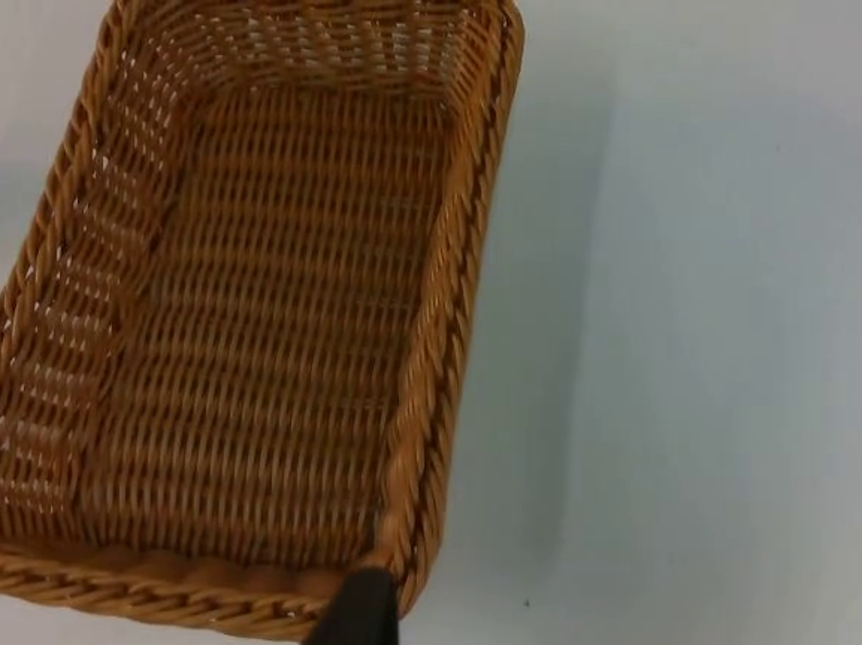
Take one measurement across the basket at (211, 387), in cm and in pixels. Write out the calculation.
Real size ~ 18.8 cm
Edge pixels: (17, 259), (468, 334)
Size in the image = sqrt((468 - 17)**2 + (334 - 259)**2) = 457 px
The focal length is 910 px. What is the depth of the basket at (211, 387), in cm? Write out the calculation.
Distance from the camera = focal length * real size / size in the image = 910 * 18.8 / 457 = 37.4 cm
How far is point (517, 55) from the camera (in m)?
0.401
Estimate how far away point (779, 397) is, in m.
0.404
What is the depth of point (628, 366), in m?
0.412
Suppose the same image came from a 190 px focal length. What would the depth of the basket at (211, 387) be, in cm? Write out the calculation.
Distance from the camera = focal length * real size / size in the image = 190 * 18.8 / 457 = 7.8 cm
